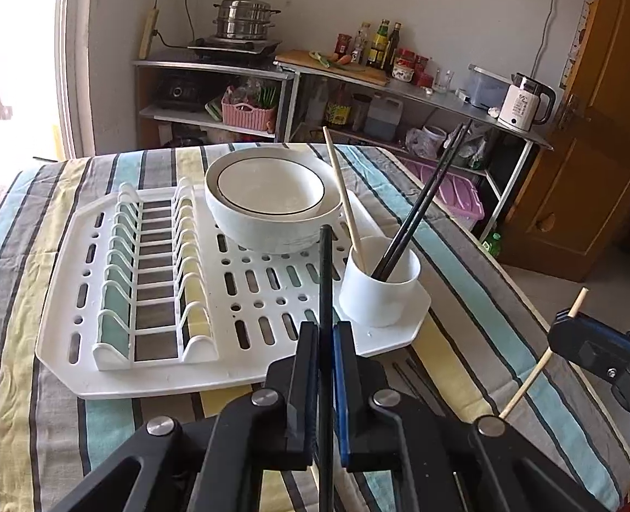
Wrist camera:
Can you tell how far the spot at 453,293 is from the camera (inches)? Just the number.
15.5
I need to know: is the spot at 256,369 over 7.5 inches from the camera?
Yes
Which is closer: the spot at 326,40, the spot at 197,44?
spot at 197,44
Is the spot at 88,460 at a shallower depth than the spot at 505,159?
Yes
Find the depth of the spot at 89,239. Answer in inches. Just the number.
13.2
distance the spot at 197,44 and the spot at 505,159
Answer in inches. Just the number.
59.1
